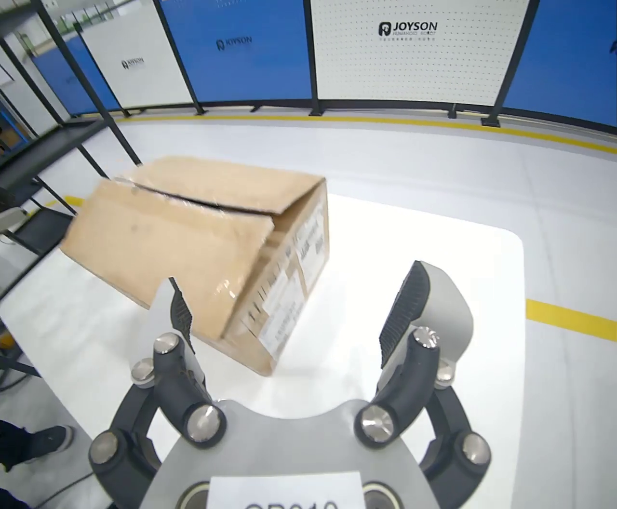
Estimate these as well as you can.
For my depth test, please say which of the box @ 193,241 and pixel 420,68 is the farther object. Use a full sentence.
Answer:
As for the box @ 193,241 and pixel 420,68, the farther away is pixel 420,68.
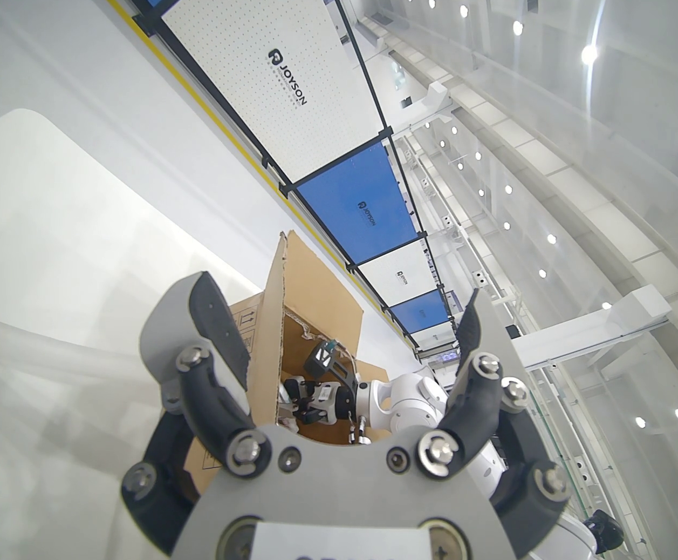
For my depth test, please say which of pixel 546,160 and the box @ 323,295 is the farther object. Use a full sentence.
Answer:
As for pixel 546,160 and the box @ 323,295, the farther away is pixel 546,160.
